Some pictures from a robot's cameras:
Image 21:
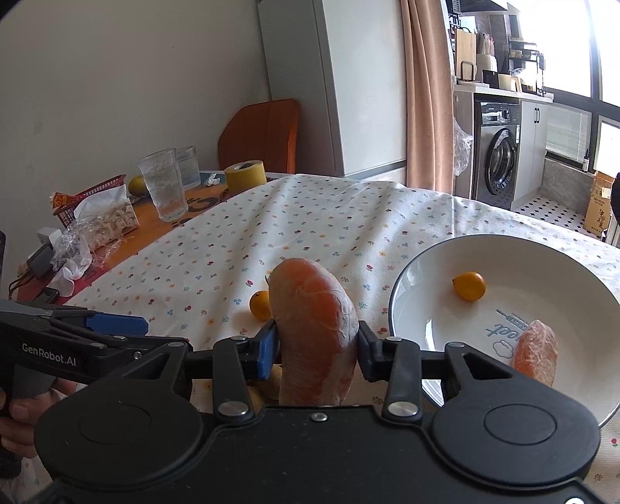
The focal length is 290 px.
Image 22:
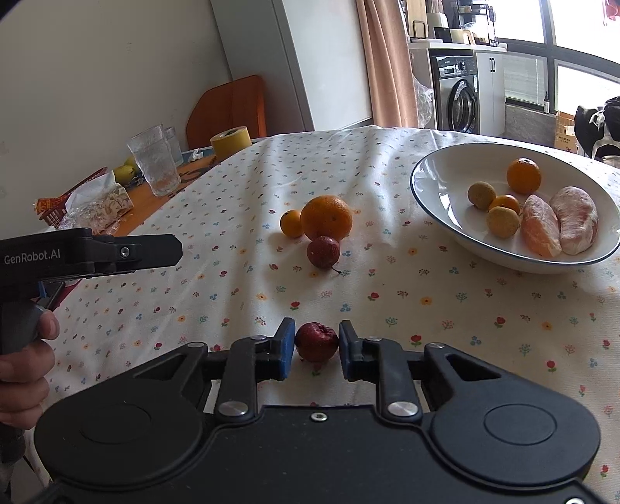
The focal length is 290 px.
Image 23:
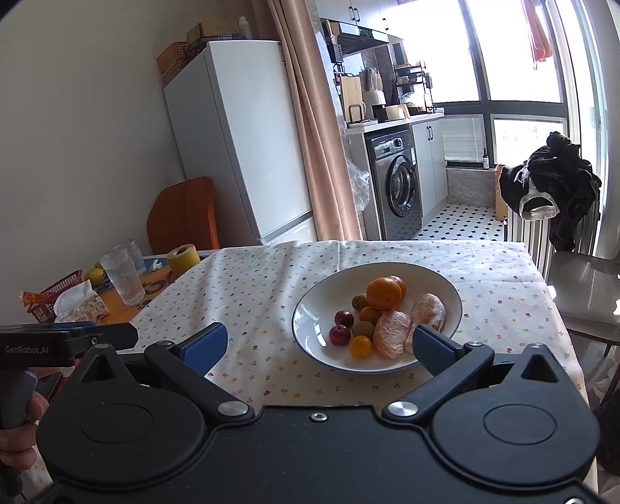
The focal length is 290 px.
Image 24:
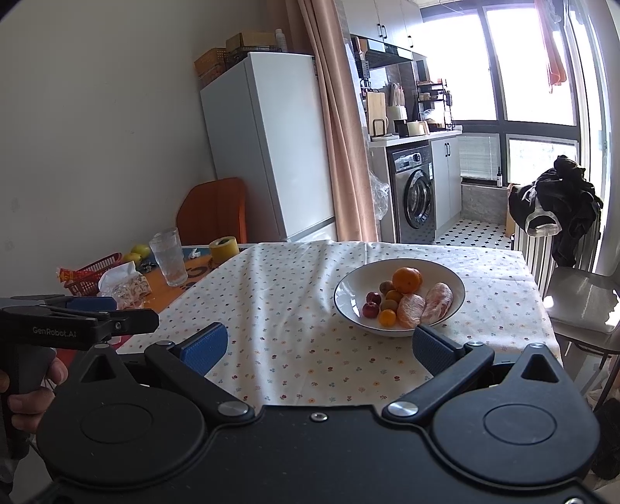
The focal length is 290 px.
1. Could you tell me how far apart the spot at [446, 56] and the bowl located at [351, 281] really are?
Around 2917 millimeters, point to point.
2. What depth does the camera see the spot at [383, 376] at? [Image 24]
I'd say 330 millimeters.
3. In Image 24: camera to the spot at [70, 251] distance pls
About 1011 millimeters.
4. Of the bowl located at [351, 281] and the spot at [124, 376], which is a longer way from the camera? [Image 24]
The bowl located at [351, 281].
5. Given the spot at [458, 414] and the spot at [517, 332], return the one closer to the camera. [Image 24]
The spot at [458, 414] is nearer.
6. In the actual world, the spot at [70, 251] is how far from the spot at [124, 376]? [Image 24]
Somewhere around 1488 millimeters.
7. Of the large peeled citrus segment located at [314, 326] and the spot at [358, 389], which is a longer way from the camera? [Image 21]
Probably the spot at [358, 389].
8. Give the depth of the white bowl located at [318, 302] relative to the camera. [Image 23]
Somewhere near 390 millimeters.
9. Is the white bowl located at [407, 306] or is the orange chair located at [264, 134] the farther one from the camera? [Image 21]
The orange chair is further.
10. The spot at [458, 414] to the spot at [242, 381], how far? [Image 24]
I'd say 358 millimeters.
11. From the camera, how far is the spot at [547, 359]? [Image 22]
Depth: 123 millimeters.
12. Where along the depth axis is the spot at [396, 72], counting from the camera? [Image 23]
Approximately 2346 millimeters.
